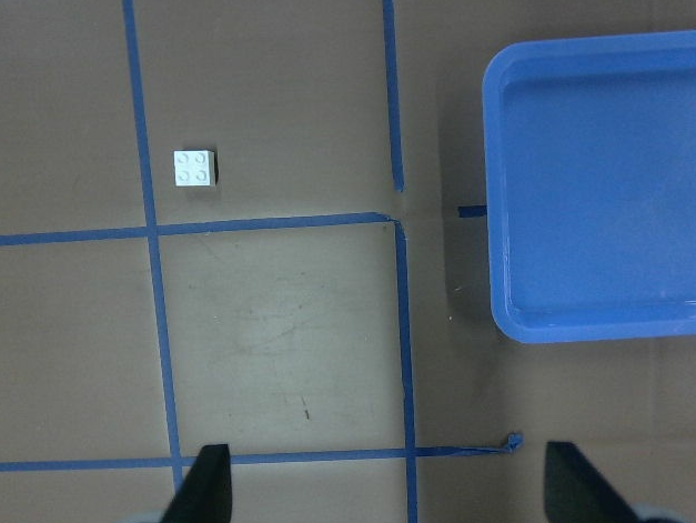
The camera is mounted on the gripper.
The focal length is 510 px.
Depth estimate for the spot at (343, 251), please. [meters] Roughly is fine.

0.49 meters.

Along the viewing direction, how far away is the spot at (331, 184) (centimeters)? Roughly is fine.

48 centimeters.

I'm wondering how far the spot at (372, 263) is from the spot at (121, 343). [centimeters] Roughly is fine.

26 centimeters.

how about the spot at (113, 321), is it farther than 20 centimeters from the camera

Yes.

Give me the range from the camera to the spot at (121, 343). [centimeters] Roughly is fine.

51 centimeters.

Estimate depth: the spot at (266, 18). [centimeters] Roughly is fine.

46 centimeters.

